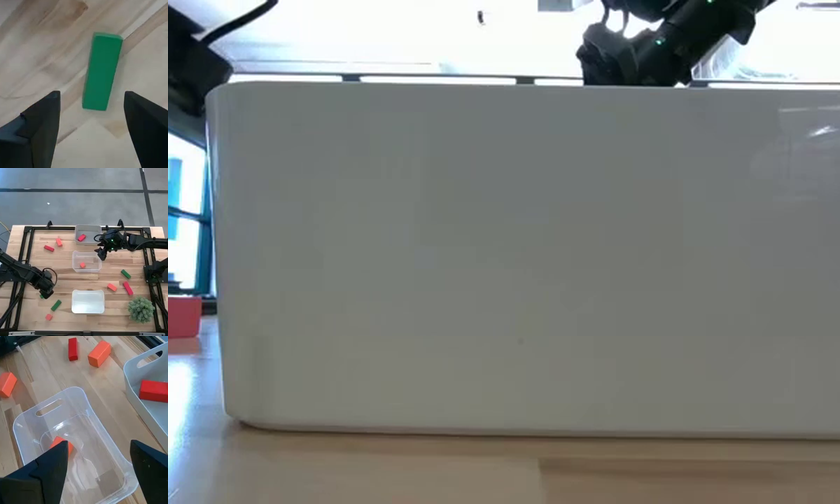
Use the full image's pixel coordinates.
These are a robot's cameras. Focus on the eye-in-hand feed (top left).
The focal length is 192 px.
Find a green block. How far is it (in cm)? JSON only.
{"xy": [101, 70], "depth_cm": 17.9}
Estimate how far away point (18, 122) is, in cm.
6.9
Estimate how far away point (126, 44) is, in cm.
18.6
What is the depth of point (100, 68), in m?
0.179
